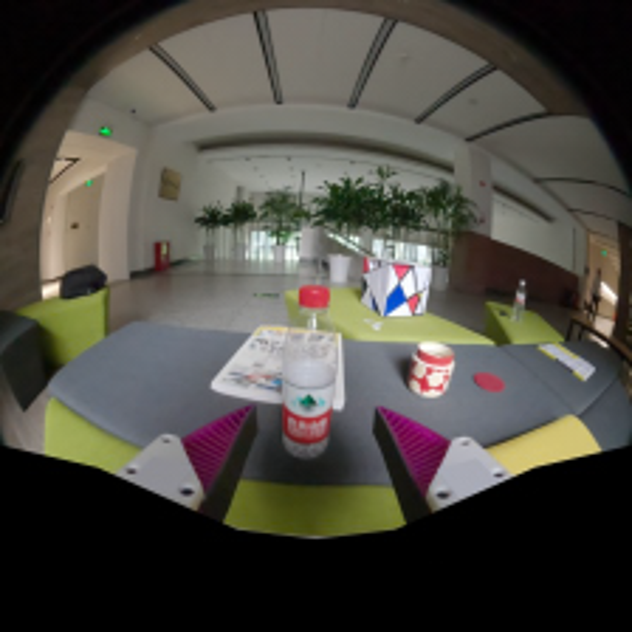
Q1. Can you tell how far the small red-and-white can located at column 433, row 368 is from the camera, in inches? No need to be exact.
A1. 17 in

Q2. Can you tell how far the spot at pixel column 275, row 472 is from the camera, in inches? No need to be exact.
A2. 10 in

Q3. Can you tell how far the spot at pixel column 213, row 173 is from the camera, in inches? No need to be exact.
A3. 242 in

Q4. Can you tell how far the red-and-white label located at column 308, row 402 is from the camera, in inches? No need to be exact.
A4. 10 in

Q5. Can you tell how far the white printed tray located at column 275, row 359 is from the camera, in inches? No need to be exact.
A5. 21 in

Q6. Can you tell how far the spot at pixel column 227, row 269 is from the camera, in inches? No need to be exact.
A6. 188 in

